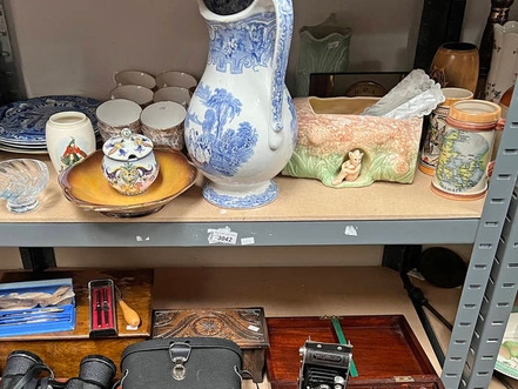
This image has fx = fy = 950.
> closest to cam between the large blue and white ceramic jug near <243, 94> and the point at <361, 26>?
the large blue and white ceramic jug near <243, 94>
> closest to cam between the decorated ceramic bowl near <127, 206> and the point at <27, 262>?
the decorated ceramic bowl near <127, 206>
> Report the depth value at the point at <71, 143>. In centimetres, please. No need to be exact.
approximately 163 cm
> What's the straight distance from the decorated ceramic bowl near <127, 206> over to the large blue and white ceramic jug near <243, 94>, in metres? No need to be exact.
approximately 0.26 m
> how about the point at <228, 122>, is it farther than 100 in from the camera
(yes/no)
no
